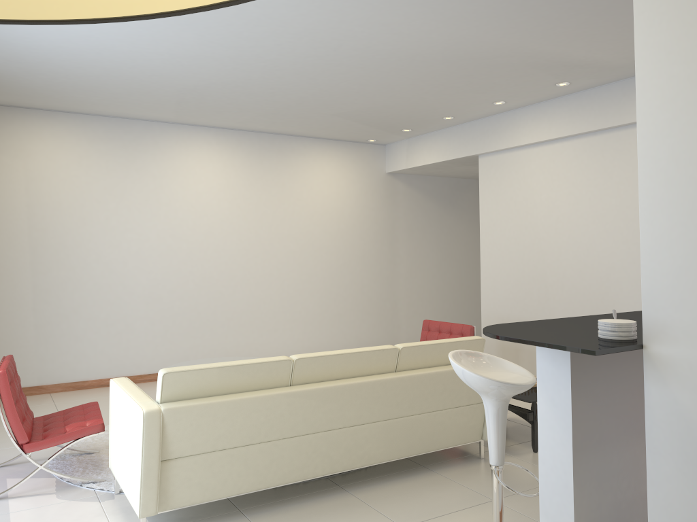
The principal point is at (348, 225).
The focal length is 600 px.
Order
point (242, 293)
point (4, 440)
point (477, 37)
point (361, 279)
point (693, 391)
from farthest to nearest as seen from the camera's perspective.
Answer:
point (361, 279) > point (242, 293) > point (4, 440) > point (477, 37) > point (693, 391)

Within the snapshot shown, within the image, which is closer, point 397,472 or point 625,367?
point 625,367

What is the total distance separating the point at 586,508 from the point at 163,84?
5.02 metres

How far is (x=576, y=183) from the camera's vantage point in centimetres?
633

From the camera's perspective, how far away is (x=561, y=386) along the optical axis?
8.77 ft

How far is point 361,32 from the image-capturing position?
14.8 feet

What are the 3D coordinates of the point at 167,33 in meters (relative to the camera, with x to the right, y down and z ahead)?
(-1.35, -1.43, 4.50)

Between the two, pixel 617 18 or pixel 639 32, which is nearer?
pixel 639 32

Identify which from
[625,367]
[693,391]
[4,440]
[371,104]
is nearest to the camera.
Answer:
[693,391]

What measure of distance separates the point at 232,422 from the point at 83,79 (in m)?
3.85

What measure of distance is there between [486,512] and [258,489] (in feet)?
4.46

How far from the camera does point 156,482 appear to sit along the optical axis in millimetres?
3183

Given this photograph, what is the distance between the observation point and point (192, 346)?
757cm

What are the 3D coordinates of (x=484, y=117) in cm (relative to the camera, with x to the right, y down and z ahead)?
(166, -133, 738)

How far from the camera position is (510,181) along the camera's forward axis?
7.13 metres

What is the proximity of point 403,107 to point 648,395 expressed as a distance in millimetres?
5108

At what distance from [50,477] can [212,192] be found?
4.22 m

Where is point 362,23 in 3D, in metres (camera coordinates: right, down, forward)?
(0.10, -1.45, 4.32)

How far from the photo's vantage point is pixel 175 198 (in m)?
7.54

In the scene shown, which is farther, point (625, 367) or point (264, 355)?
point (264, 355)

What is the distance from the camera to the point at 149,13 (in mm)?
384

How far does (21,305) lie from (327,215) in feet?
13.1

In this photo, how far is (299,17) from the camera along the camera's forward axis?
13.8 feet
